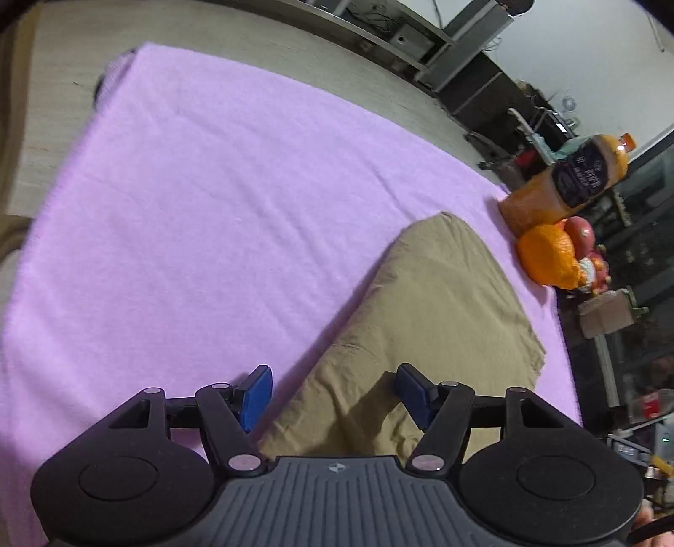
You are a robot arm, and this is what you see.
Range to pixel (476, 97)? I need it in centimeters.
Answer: 169.9 cm
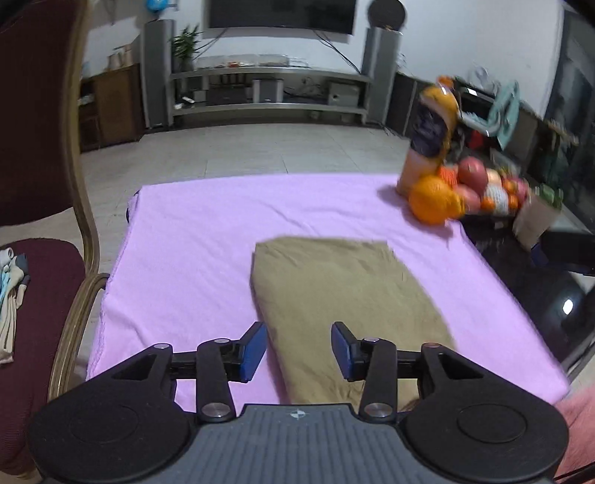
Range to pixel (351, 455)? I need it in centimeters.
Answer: 4.5 cm
